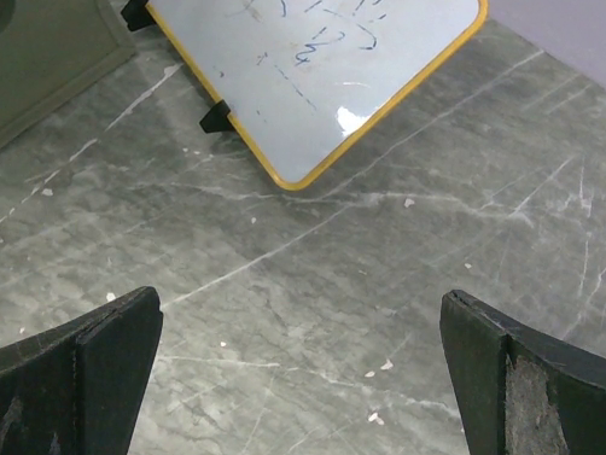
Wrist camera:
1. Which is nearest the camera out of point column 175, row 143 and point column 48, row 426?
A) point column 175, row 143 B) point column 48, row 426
B
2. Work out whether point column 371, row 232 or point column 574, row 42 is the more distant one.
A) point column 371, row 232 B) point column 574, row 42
B
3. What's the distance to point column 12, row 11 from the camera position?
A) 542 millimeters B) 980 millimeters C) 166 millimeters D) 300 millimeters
D
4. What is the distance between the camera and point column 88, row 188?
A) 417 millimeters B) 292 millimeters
A
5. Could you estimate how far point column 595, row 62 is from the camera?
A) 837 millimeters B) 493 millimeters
B
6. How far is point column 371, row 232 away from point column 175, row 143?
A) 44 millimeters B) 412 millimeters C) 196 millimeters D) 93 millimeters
C
